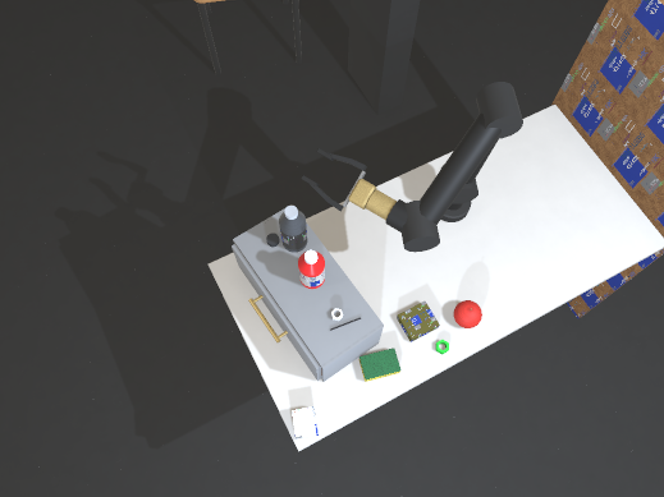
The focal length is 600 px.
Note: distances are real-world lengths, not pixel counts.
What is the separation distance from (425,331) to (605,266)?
1.855 ft

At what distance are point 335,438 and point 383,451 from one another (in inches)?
6.89

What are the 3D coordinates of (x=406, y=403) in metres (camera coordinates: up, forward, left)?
(-0.572, 2.189, -0.275)

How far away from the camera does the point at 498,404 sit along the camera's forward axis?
7.175 feet

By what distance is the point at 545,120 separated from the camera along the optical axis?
1852 millimetres

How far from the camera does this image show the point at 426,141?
104.49 inches

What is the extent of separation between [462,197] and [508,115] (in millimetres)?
356

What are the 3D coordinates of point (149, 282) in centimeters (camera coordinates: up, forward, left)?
(-13.6, 237.7, 71.8)

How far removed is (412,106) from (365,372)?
1.59 metres

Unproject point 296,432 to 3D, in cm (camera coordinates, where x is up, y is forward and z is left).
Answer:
(-44.2, 143.3, 8.5)

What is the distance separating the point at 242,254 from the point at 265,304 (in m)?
0.16

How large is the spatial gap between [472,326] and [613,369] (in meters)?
1.03

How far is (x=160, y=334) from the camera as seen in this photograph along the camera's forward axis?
7.525ft

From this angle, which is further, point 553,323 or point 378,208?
point 553,323

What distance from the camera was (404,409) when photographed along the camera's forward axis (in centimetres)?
218.0

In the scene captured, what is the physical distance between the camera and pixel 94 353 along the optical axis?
226.4cm

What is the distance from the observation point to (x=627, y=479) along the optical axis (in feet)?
6.82

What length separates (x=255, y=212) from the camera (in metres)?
2.50

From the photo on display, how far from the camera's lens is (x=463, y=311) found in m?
1.53

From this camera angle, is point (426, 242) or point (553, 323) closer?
point (426, 242)
